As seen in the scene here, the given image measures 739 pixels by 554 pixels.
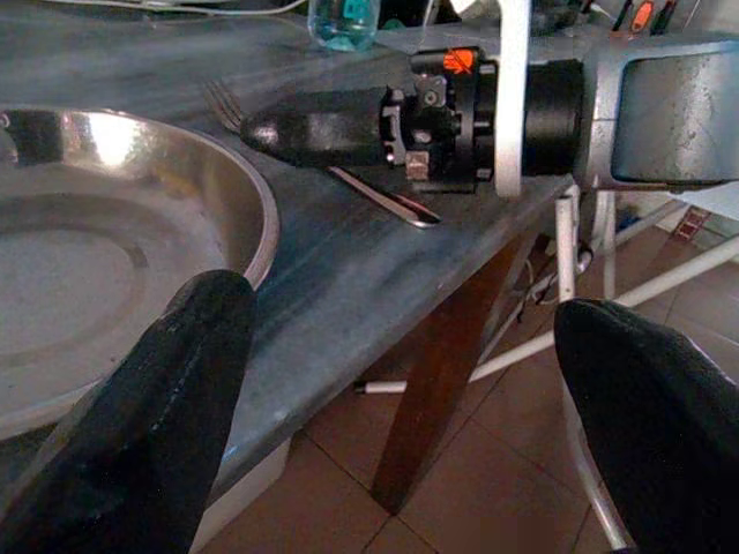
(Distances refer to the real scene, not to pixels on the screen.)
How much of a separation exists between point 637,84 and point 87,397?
0.17 m

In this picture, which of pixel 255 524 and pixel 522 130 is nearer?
pixel 522 130

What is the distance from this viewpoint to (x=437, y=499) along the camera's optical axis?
2.777ft

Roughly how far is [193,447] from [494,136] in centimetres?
15.1

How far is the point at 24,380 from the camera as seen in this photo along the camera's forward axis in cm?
12.9

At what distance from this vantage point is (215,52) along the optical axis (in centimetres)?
37.7

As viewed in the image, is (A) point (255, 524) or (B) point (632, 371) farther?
(A) point (255, 524)

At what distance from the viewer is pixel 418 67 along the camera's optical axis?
180 millimetres

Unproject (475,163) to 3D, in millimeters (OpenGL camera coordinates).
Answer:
(40, 45, -186)

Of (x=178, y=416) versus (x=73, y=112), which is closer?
(x=178, y=416)

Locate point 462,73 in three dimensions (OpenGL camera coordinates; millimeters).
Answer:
(33, 76, -174)

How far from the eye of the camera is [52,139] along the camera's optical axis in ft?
0.62

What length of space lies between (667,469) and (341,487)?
33.47 inches

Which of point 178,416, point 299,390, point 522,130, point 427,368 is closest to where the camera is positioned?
point 178,416

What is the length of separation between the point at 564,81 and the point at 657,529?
14.7 cm

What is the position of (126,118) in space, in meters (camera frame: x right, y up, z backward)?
(-0.104, 0.066, -0.195)

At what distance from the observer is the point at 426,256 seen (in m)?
0.20

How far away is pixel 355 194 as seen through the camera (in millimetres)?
234

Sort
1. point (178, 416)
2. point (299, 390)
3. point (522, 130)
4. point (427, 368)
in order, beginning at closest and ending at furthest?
point (178, 416)
point (299, 390)
point (522, 130)
point (427, 368)

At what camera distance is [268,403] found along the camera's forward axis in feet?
0.45

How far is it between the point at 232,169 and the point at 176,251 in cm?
3.9

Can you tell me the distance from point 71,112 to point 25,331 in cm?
9.9

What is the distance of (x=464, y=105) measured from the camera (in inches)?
6.84
